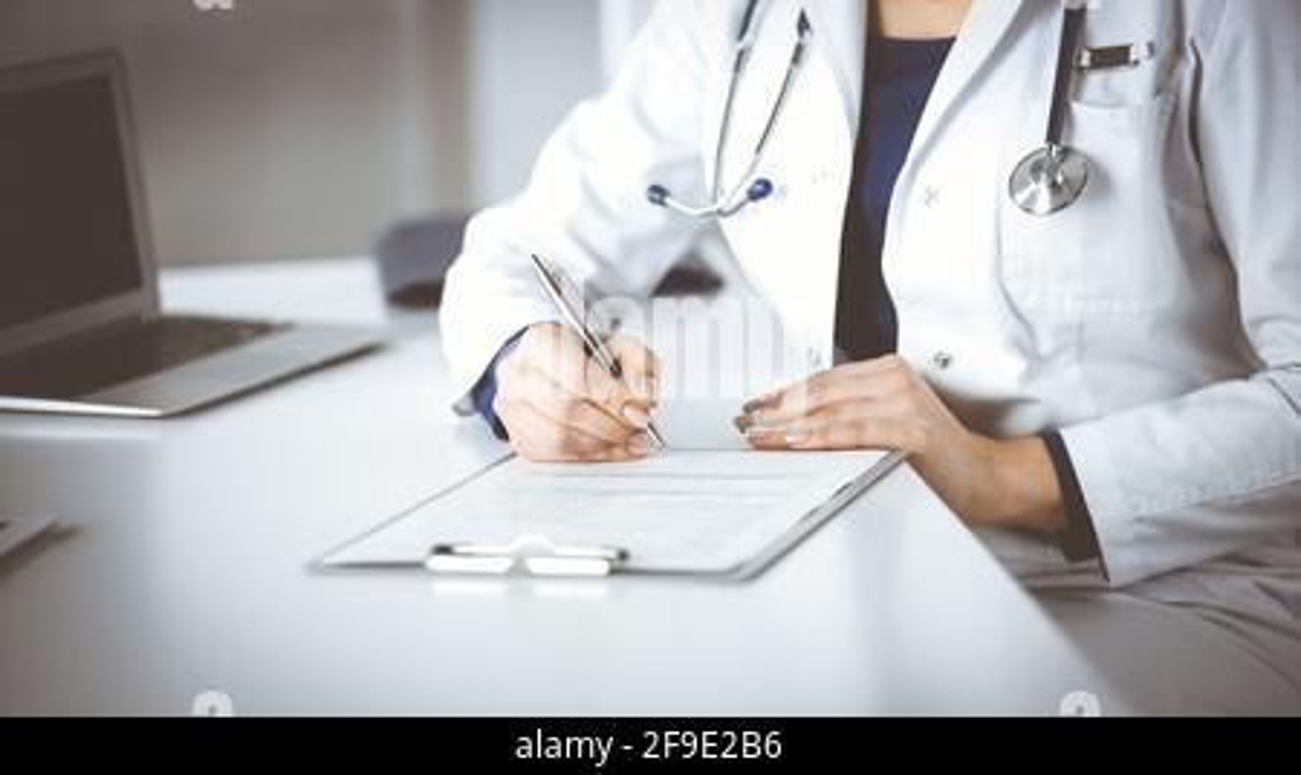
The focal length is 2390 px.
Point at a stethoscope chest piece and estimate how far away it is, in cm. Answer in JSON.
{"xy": [1050, 180], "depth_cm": 137.9}
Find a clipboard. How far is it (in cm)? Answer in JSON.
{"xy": [617, 527], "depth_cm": 119.6}
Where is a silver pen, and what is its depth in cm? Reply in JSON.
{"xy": [579, 325], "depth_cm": 140.3}
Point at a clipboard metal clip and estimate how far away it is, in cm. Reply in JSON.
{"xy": [527, 559], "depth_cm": 115.8}
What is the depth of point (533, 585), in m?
1.151
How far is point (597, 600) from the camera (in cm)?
113.2
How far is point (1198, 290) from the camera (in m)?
1.414
